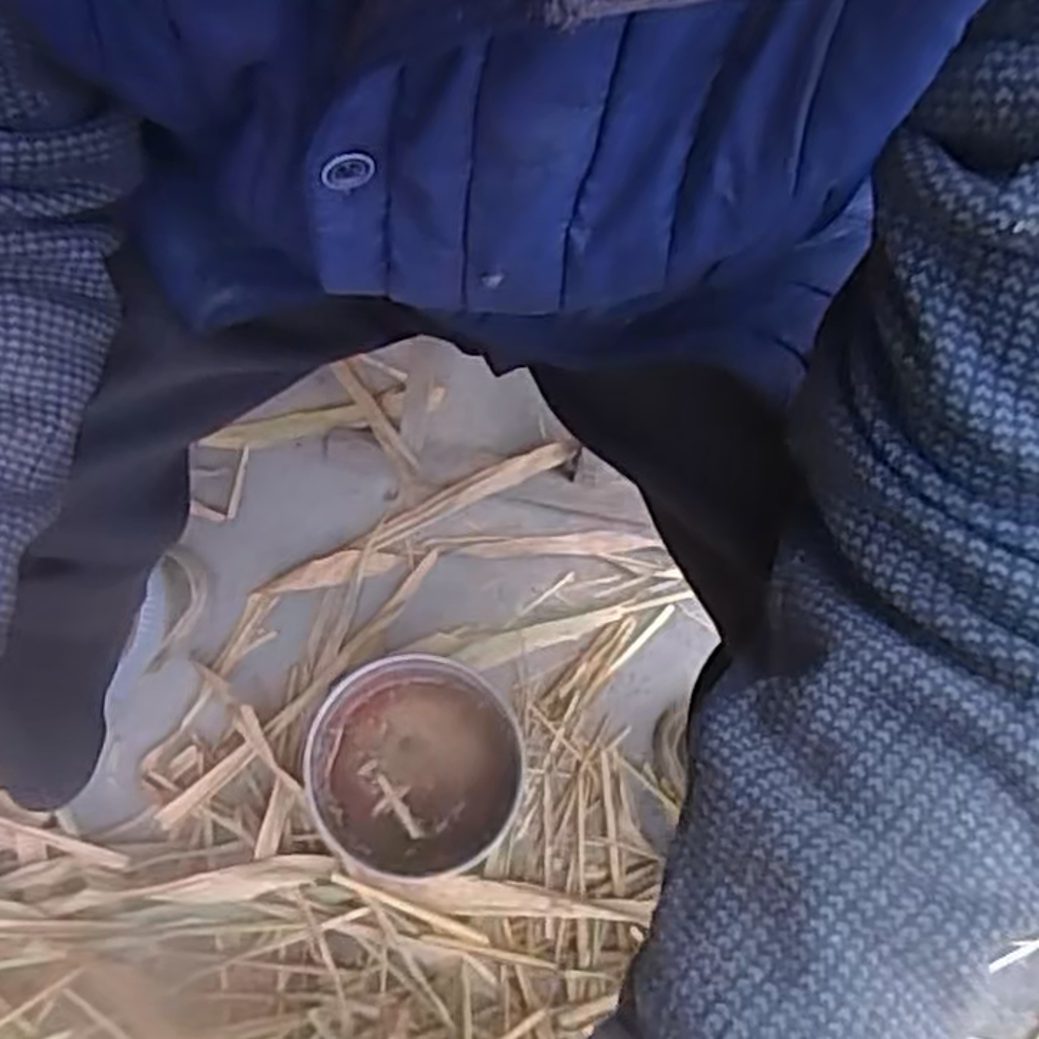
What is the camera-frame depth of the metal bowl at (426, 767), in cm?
76.4
